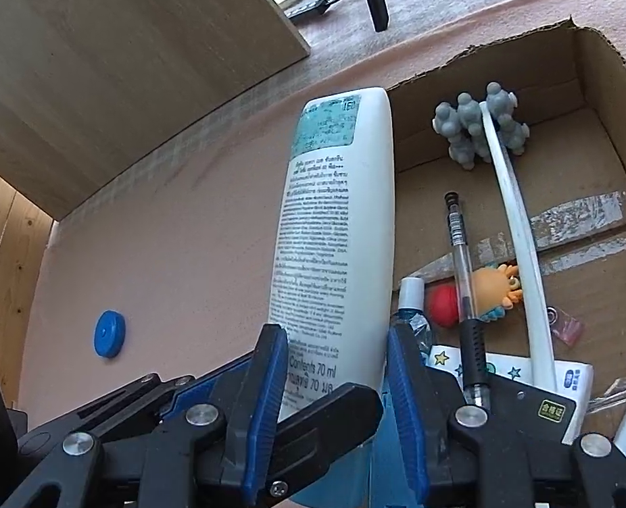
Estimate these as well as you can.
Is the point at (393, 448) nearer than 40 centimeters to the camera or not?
yep
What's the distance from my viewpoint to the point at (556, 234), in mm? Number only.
184
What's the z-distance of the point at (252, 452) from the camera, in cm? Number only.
7.0
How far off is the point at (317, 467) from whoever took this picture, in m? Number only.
0.089
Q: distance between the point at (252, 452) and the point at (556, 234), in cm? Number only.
18.0
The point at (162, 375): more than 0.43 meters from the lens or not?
nope
